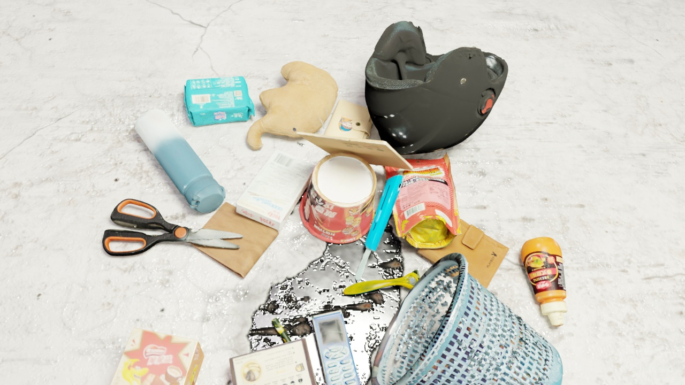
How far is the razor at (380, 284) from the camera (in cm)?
81.6
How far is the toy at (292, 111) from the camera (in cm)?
97.1
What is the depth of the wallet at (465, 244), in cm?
86.7
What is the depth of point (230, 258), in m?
0.825
